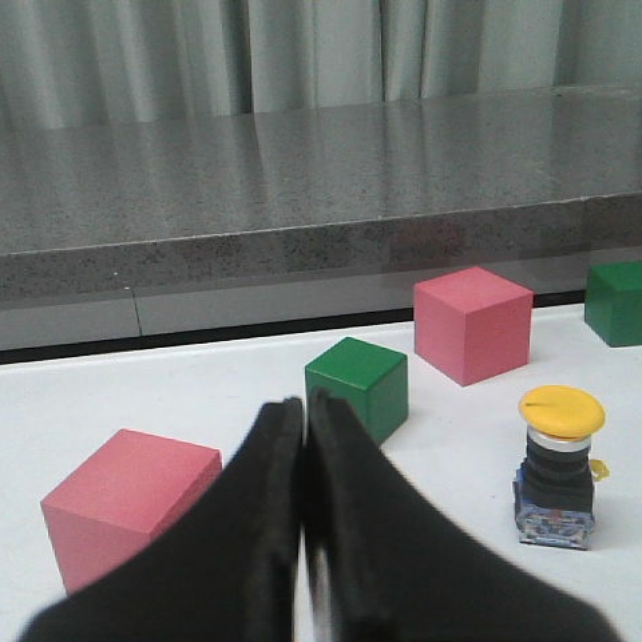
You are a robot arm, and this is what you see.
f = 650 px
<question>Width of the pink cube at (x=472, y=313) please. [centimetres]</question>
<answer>8.1</answer>
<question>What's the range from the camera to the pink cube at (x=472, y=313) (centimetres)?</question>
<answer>44.7</answer>
